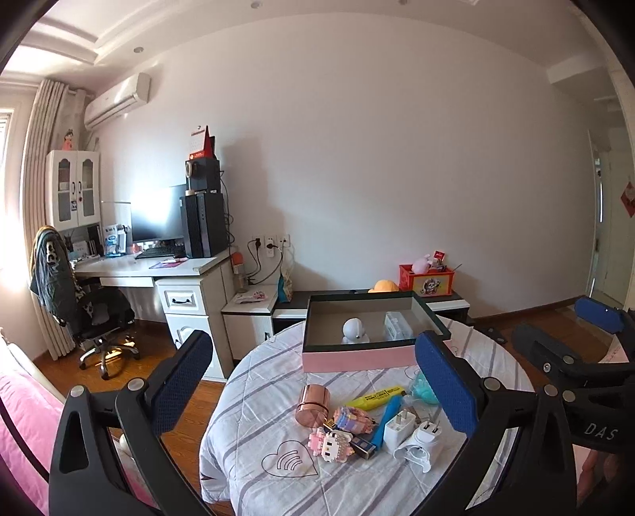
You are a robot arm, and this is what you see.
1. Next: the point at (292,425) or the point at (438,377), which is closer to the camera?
The point at (438,377) is nearer.
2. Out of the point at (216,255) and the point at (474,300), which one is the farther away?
The farther one is the point at (474,300).
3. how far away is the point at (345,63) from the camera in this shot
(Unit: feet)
I'd estimate 4.3 feet.
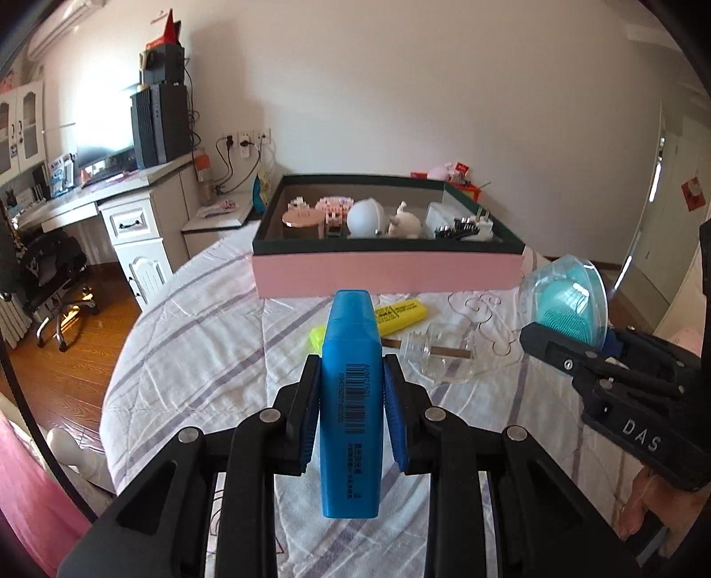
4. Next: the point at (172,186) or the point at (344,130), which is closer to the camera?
The point at (172,186) is nearer.
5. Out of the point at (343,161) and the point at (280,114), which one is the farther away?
The farther one is the point at (343,161).
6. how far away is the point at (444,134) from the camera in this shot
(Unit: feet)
I'd estimate 4.0 feet.
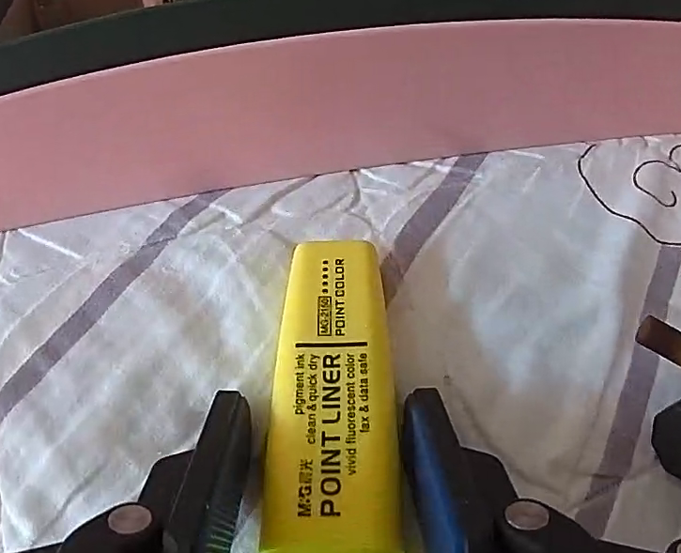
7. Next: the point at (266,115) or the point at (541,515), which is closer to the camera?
The point at (541,515) is nearer.
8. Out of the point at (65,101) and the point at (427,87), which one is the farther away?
The farther one is the point at (427,87).
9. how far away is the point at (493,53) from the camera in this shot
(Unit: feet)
I'd estimate 0.5 feet.
